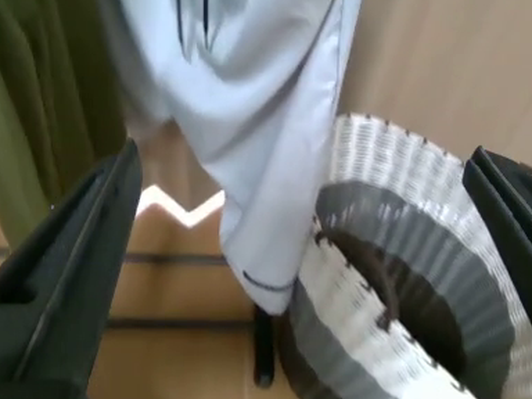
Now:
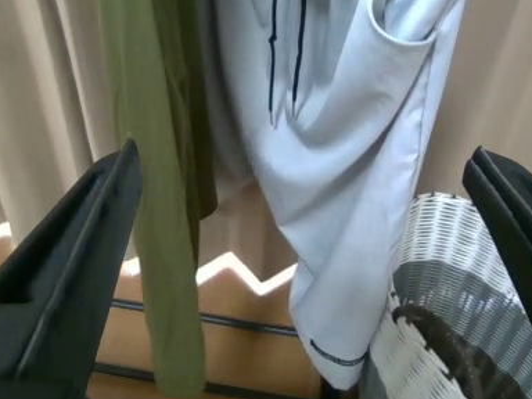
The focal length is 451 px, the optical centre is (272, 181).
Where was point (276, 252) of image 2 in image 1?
[200, 183]
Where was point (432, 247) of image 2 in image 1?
[350, 168]
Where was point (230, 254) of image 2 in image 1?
[155, 189]
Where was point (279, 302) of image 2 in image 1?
[208, 233]
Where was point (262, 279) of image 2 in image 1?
[189, 209]
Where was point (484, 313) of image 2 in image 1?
[399, 222]
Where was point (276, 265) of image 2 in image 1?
[202, 194]
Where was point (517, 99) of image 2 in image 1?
[425, 15]
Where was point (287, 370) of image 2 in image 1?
[219, 297]
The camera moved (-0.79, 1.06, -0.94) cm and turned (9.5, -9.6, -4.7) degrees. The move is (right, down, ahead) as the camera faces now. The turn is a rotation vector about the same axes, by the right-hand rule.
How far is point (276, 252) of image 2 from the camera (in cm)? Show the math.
Match in image 1: (200, 183)
Lens distortion: small
Corrected for the turn = (200, 183) rotated by (-9.5, 9.6, 4.7) degrees = (273, 255)
Shift in x = 273 - 276 = -3 px, too small to triangulate
Depth by eye ≈ 115.4 cm
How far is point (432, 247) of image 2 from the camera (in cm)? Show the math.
Match in image 1: (350, 168)
Lens distortion: small
Corrected for the turn = (350, 168) rotated by (-9.5, 9.6, 4.7) degrees = (430, 254)
Shift in y = 254 - 247 = 7 px, too small to triangulate
Depth by eye ≈ 84.2 cm
